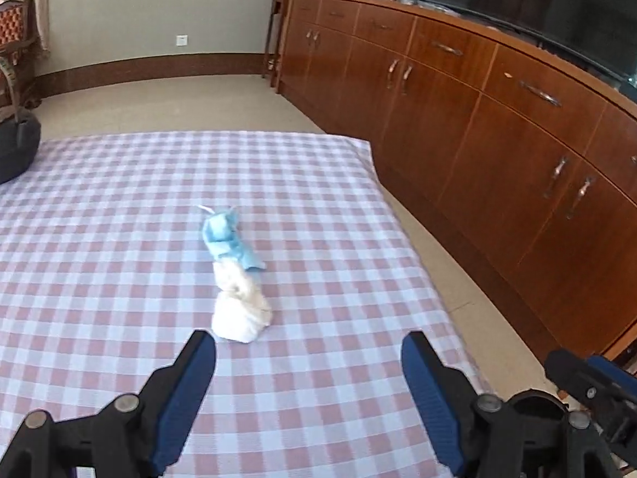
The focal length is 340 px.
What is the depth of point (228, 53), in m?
2.247
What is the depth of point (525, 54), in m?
0.655
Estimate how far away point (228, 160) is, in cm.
44.0
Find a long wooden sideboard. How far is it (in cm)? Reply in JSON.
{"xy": [574, 209], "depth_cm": 65.0}
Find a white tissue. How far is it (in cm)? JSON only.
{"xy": [242, 312], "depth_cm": 23.3}
